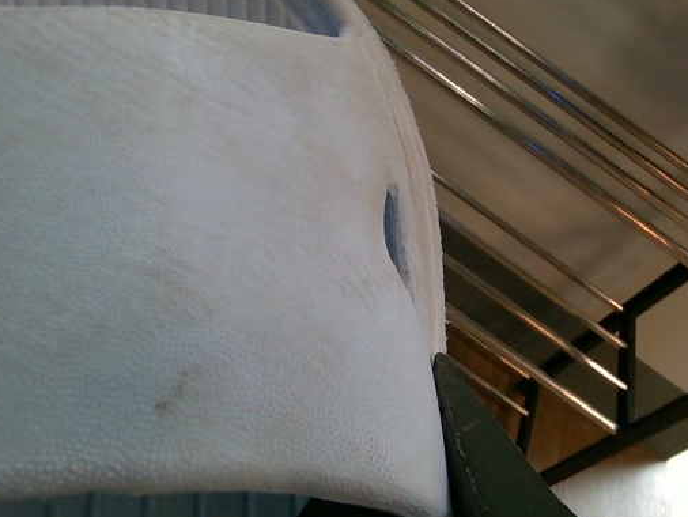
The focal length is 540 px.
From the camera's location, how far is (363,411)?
0.207 feet

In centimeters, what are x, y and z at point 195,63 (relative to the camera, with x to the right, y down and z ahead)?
(-1.9, -2.5, 6.9)

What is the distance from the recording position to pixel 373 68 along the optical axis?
0.339 feet

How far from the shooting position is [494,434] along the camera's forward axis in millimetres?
72

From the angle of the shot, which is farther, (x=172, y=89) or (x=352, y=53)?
(x=352, y=53)

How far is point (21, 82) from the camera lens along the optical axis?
0.206 ft

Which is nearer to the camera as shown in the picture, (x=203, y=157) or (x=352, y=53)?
(x=203, y=157)

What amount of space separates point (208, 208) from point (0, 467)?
3.1 centimetres

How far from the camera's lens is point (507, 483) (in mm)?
65

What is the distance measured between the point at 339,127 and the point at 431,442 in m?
0.047

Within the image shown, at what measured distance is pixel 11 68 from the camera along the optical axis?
63 millimetres

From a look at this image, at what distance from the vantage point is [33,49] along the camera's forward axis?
0.212 feet

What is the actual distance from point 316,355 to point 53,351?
0.086 feet

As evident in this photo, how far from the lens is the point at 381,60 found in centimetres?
10.8

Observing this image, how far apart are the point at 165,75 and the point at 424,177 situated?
59 mm

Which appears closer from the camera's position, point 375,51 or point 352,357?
point 352,357

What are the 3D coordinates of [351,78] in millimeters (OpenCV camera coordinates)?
(1, -31, 93)

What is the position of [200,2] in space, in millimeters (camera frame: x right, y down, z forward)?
(-33, -59, 125)

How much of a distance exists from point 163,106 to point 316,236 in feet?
0.077

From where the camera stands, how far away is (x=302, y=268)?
2.52 inches

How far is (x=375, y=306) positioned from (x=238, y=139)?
2.7cm
